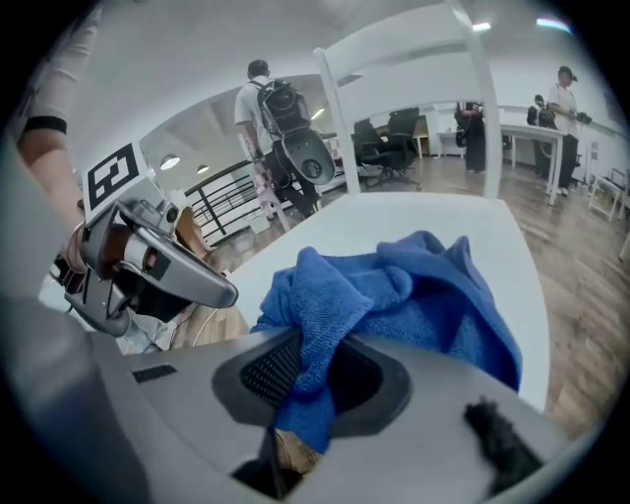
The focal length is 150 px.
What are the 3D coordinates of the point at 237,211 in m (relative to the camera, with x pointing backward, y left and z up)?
(-2.235, 1.310, 0.707)

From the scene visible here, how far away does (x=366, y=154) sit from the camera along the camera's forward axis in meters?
1.806

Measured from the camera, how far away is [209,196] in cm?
200.1

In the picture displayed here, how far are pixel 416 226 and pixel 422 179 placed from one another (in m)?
2.318

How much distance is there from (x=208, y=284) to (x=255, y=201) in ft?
8.352

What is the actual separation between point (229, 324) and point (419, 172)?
320.2cm

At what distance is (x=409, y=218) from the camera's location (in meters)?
0.222

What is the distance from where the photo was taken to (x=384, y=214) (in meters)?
0.258

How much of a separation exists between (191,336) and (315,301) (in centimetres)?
115.4

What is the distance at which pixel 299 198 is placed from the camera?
1184 millimetres

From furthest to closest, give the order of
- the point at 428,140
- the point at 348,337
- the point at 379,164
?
the point at 428,140, the point at 379,164, the point at 348,337

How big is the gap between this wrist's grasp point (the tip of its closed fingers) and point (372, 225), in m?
0.194

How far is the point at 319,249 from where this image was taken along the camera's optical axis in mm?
229

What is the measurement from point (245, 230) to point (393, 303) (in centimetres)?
246.2

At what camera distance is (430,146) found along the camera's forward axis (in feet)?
10.811

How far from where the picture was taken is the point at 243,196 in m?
2.272

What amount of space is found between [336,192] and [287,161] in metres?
1.546

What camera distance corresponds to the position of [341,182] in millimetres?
2548

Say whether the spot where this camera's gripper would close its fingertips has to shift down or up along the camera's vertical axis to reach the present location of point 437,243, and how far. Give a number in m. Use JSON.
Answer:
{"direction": "up", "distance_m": 0.063}

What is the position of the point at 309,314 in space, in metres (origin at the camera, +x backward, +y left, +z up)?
(-0.096, 0.005, -0.041)

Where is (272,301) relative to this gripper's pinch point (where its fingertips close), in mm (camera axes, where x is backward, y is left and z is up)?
(-7, 29, 15)

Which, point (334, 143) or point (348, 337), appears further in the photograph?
point (334, 143)

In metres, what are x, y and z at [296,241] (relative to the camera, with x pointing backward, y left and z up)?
(-0.274, 0.038, 0.023)

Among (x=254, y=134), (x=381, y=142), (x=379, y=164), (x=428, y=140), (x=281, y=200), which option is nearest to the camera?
(x=254, y=134)

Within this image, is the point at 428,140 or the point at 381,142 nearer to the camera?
the point at 381,142

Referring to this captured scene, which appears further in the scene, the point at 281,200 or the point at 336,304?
the point at 281,200

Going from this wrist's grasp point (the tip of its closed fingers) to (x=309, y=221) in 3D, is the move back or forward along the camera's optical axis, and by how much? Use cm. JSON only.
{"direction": "forward", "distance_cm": 22.6}
